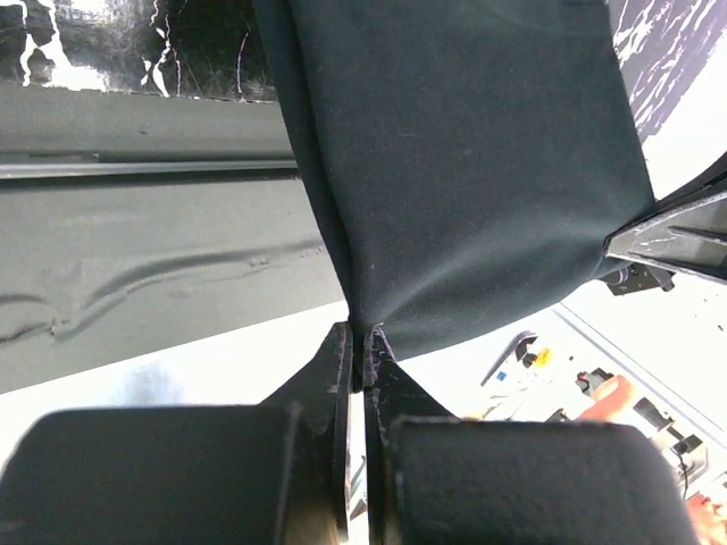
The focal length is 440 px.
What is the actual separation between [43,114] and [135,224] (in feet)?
0.207

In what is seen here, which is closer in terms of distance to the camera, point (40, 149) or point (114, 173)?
point (40, 149)

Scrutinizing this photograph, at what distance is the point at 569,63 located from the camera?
24.0cm

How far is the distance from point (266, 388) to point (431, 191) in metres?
0.284

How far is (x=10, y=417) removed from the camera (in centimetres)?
24.9

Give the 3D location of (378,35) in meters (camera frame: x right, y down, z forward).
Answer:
(0.005, -0.096, 0.175)

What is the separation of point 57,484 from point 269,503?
1.5 centimetres

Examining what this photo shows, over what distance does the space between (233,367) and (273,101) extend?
0.210 meters

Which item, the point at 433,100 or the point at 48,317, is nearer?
the point at 433,100

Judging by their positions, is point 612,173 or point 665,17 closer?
point 612,173

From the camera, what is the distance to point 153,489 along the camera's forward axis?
0.030m

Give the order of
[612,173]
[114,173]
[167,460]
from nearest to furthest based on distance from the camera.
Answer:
[167,460], [114,173], [612,173]

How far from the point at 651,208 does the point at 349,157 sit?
21.7 centimetres

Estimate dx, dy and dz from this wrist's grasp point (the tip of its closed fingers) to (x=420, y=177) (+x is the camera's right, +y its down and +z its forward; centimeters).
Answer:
(2.5, -6.0, 3.3)

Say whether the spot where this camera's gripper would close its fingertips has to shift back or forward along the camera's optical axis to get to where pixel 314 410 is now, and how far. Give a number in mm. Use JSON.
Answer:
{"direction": "back", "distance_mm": 73}

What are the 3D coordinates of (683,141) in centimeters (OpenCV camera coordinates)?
(47.4, -20.2, 65.3)

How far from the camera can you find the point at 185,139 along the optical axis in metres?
0.213

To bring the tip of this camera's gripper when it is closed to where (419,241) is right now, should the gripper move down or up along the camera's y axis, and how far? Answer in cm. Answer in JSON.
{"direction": "up", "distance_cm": 3.3}

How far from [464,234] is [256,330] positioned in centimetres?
20.2

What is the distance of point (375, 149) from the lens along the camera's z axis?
17.0 cm

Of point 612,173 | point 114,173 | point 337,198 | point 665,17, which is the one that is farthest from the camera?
point 665,17

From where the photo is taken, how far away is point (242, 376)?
366 mm

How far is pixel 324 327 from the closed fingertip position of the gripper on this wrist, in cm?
25.0

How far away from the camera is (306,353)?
0.406m

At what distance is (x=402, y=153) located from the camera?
17.8 centimetres

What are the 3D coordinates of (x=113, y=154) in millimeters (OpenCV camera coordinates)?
(-114, -55, 197)

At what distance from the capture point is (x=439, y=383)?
73.1cm
